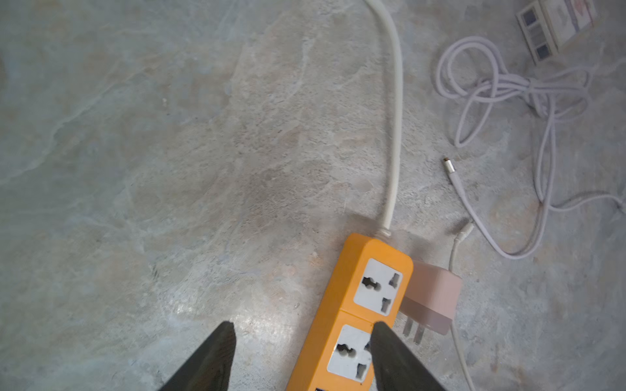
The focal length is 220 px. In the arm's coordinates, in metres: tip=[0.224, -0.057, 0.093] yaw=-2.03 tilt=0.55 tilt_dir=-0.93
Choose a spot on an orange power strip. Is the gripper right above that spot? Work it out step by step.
Orange power strip: pixel (370, 277)
Where the gripper would land: (277, 275)
Error right in the picture ≈ 0.064 m
Error up in the picture ≈ 0.002 m
Picture right, in the arm's axes = (cos(yaw), sin(yaw)) = (cos(-2.03), sin(-2.03)) = (-0.443, -0.896)
Picture up, in the arm's axes = (-sin(yaw), cos(yaw)) = (0.896, -0.443)
Move = error right * picture right + error up * picture up = 0.064 * (-0.443, -0.896) + 0.002 * (0.896, -0.443) = (-0.027, -0.058) m
Goal = tip + move = (0.224, -0.057) + (-0.027, -0.058) = (0.197, -0.115) m
Length of the move = sqrt((-0.027)^2 + (-0.058)^2) = 0.064 m
Lined up (within 0.02 m)? 0.064 >= 0.02, so no
